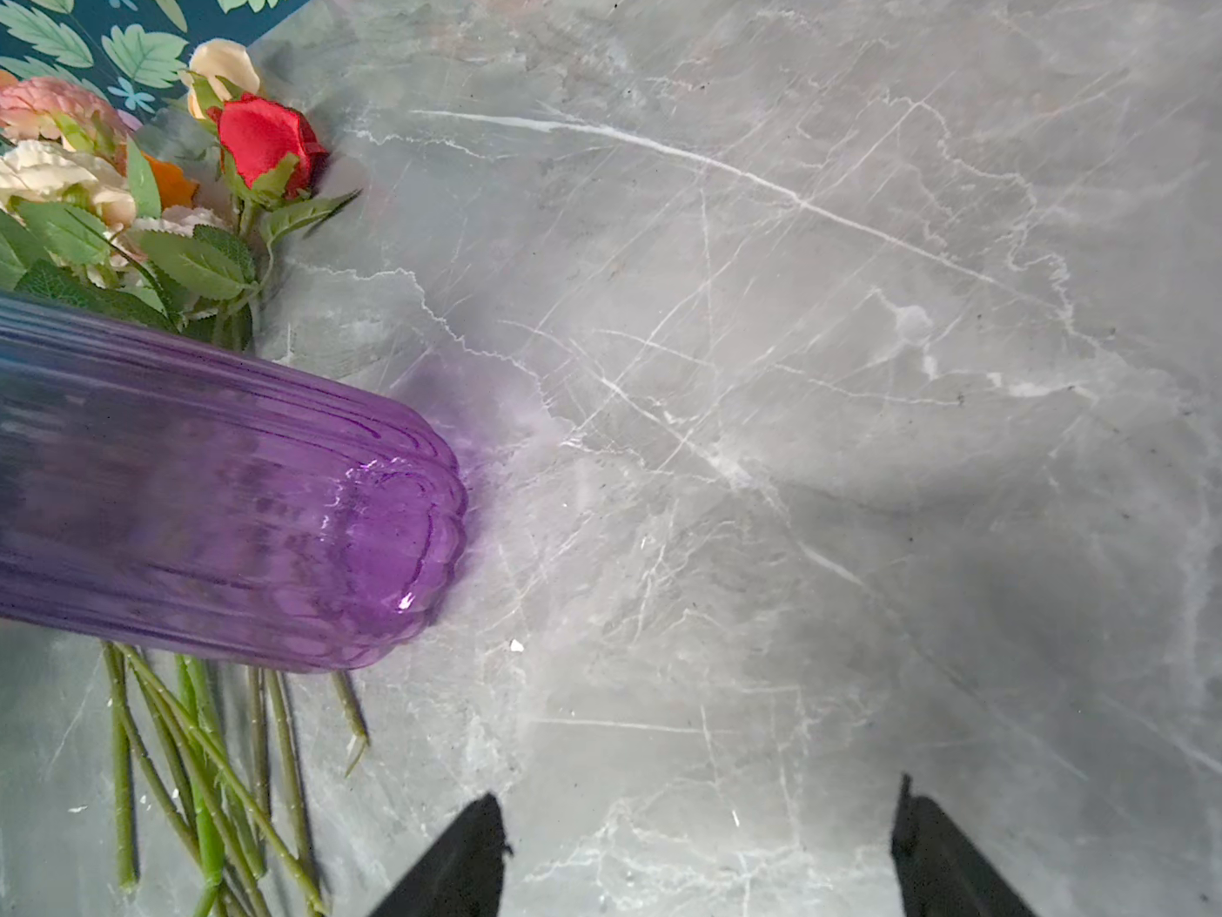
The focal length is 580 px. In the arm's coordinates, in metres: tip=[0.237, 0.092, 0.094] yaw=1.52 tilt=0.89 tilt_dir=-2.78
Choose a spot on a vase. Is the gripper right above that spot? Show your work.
Vase: at (78, 473)
Spot straight below the gripper: (822, 773)
Gap right in the image: about -0.152 m
Gap up in the image: about 0.069 m
Image right, in the arm's axes = (cos(yaw), sin(yaw)) = (cos(1.52), sin(1.52)) = (0.051, 0.999)
Image up, in the arm's axes = (-sin(yaw), cos(yaw)) = (-0.999, 0.051)
Move = gap right * image right + gap up * image up = -0.152 * (0.051, 0.999) + 0.069 * (-0.999, 0.051) = (-0.077, -0.148) m
Target = tip + move = (0.237, 0.092) + (-0.077, -0.148) = (0.160, -0.056) m
Length of the move = sqrt((-0.077)^2 + (-0.148)^2) = 0.167 m
Lined up (within 0.02 m)? 0.167 >= 0.02, so no
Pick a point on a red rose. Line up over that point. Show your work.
Red rose: at (265, 131)
Spot straight below the gripper: (822, 773)
Gap right in the image: about -0.295 m
Gap up in the image: about 0.318 m
Image right, in the arm's axes = (cos(yaw), sin(yaw)) = (cos(1.52), sin(1.52)) = (0.051, 0.999)
Image up, in the arm's axes = (-sin(yaw), cos(yaw)) = (-0.999, 0.051)
Move = gap right * image right + gap up * image up = -0.295 * (0.051, 0.999) + 0.318 * (-0.999, 0.051) = (-0.333, -0.278) m
Target = tip + move = (0.237, 0.092) + (-0.333, -0.278) = (-0.096, -0.186) m
Length of the move = sqrt((-0.333)^2 + (-0.278)^2) = 0.434 m
Lined up already (within 0.02 m)? 0.434 >= 0.02, so no
